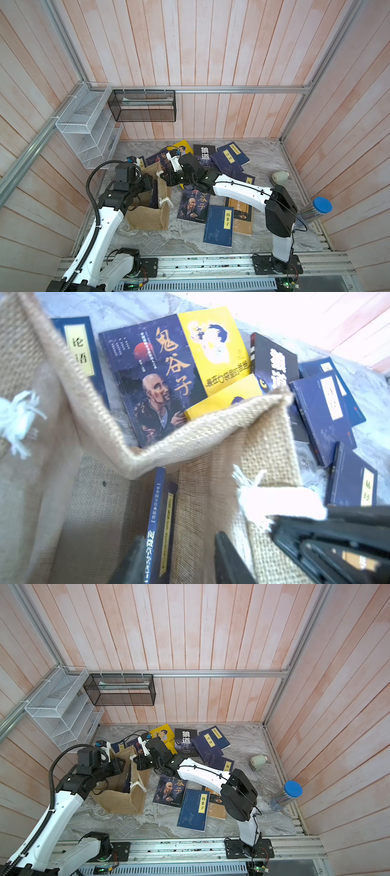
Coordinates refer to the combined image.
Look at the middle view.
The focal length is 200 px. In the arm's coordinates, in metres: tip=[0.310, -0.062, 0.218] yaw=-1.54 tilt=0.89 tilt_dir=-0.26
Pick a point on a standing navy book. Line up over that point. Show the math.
Standing navy book: pixel (158, 523)
Going straight down, the gripper lands at: (131, 522)
Error right in the image ≈ 0.006 m
Error up in the image ≈ 0.004 m
Image right, in the arm's axes = (cos(yaw), sin(yaw)) = (cos(-1.54), sin(-1.54)) = (0.031, -1.000)
Image up, in the arm's axes = (-sin(yaw), cos(yaw)) = (1.000, 0.031)
Move = error right × image right + error up × image up = 0.006 × (0.031, -1.000) + 0.004 × (1.000, 0.031) = (0.004, -0.006) m
New position = tip + move = (0.310, -0.062) + (0.004, -0.006) = (0.314, -0.068) m
Distance to move = √(0.004² + (-0.006)²) = 0.007 m
Already lined up (within 0.02 m)? 0.007 < 0.02, so yes
